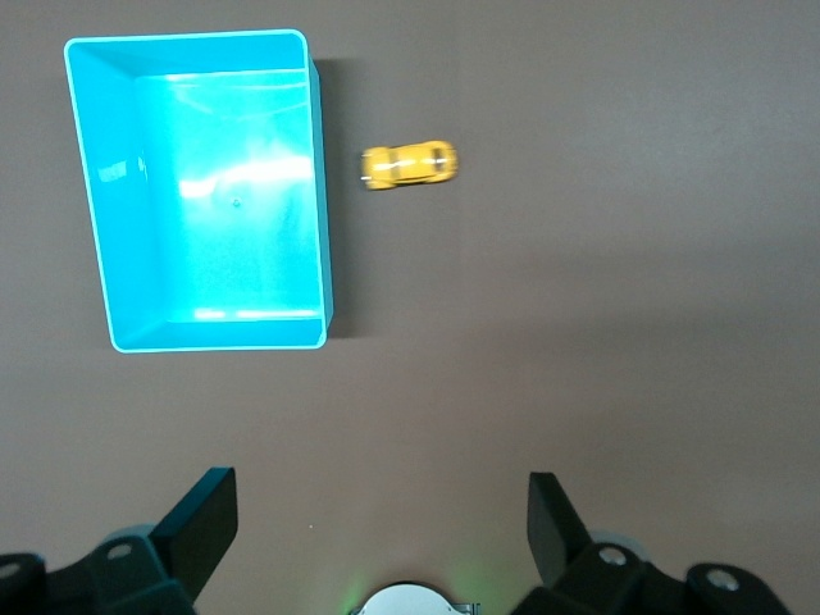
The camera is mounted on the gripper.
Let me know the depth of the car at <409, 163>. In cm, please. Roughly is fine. Somewhere near 57 centimetres.
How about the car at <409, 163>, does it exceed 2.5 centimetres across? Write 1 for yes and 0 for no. 1
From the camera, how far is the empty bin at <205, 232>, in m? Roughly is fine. 0.62 metres from the camera.
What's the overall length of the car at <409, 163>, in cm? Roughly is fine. 11 centimetres end to end.
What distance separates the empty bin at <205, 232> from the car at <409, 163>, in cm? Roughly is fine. Around 27 centimetres, point to point.
